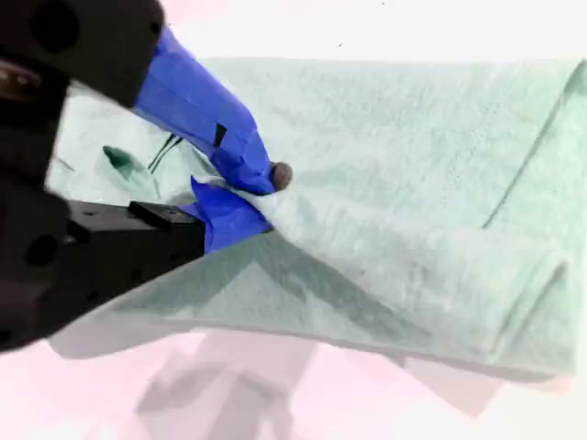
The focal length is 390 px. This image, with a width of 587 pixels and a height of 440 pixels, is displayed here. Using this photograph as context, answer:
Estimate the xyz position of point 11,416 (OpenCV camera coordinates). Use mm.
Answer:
(-157, 117, 210)

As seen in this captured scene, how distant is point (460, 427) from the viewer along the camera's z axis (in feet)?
0.421

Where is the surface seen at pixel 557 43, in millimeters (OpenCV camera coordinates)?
(101, -77, 168)

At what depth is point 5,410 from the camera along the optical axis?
0.701 feet

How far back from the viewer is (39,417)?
0.664 feet

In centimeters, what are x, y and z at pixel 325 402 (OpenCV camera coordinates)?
(0.4, 7.8, 14.8)

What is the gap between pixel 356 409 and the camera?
0.143 m

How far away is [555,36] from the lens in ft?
0.558

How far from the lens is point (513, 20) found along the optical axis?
0.182 metres

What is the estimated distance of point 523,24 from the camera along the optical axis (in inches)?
7.03

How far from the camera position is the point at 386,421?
0.451ft

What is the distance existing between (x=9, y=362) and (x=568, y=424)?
10.68 inches

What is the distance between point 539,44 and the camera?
6.74 inches
